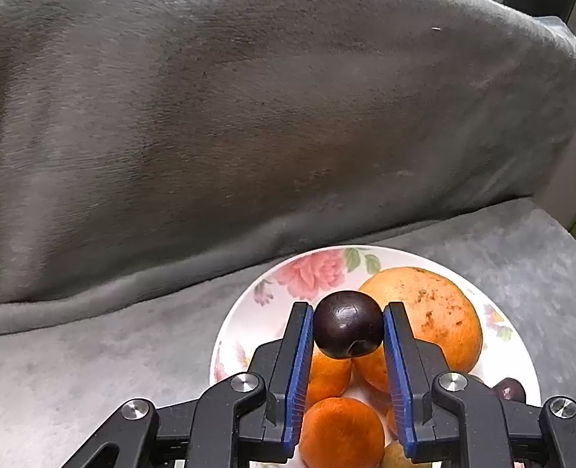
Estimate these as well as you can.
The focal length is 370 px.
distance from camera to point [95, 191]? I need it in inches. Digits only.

6.2

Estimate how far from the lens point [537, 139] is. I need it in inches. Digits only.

11.3

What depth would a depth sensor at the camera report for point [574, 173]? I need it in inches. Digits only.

16.6

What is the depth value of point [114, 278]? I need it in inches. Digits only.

8.3

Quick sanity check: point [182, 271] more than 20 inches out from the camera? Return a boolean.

False

